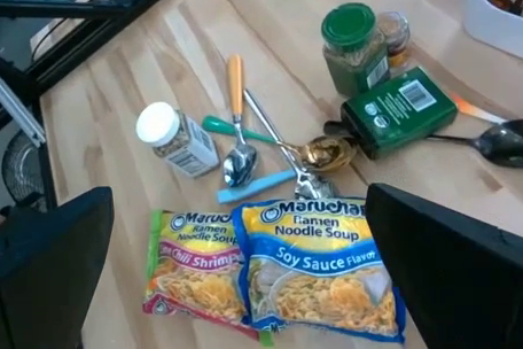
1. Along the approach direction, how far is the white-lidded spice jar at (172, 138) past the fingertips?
25.3 centimetres
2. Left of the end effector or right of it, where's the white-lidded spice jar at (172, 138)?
left
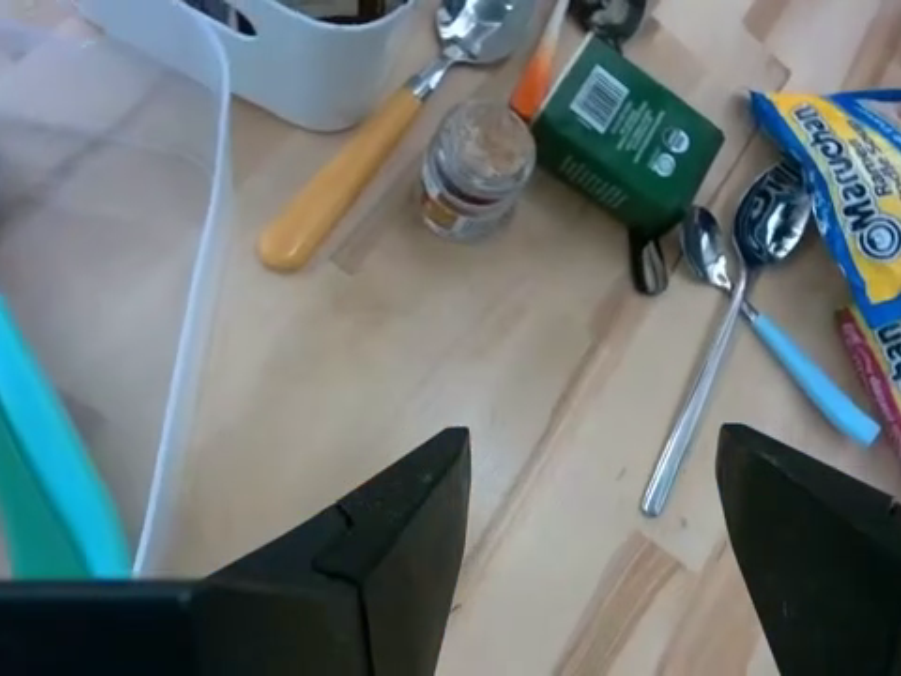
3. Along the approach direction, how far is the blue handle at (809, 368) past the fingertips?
19.7 centimetres
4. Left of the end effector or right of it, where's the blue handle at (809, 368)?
right
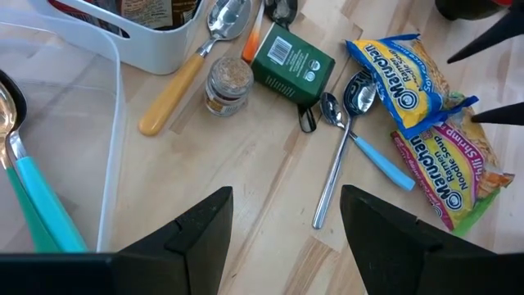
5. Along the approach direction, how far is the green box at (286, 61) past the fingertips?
19.6 centimetres
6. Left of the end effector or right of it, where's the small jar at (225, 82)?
left
